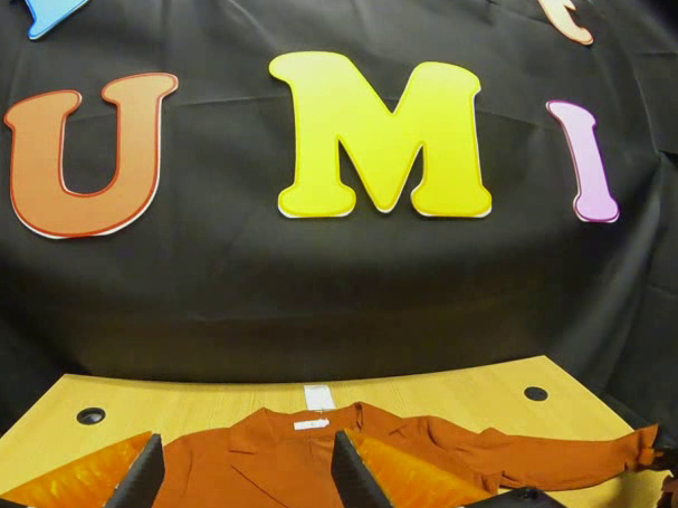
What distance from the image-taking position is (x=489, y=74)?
0.523m

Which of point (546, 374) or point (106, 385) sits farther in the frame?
point (546, 374)

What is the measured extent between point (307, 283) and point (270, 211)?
133mm

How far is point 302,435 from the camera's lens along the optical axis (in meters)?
0.474

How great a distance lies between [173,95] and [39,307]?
474 mm

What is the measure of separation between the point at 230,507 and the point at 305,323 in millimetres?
333

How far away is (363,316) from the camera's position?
56.9 cm

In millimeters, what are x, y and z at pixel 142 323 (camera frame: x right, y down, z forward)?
(-314, 124, 501)

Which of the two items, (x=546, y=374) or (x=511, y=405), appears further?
(x=546, y=374)

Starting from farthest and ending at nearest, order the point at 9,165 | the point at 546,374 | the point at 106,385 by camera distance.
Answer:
the point at 546,374 → the point at 106,385 → the point at 9,165

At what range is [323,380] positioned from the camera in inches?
24.53

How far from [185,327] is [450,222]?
46.4 centimetres

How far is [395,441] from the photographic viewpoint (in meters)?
0.461

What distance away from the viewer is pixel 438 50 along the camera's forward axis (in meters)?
0.500

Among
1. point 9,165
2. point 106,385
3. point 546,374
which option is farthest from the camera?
point 546,374

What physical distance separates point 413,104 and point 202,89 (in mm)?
316

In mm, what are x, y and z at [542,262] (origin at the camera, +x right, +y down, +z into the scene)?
(392, 7, 604)

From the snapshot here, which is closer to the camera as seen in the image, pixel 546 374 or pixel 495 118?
pixel 495 118

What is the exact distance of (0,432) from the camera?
0.410 m

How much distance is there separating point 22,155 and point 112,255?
0.892ft

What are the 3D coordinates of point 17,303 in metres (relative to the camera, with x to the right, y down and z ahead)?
(-0.573, 0.086, 0.444)

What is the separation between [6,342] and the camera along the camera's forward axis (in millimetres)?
452

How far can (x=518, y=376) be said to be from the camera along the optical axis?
656 mm
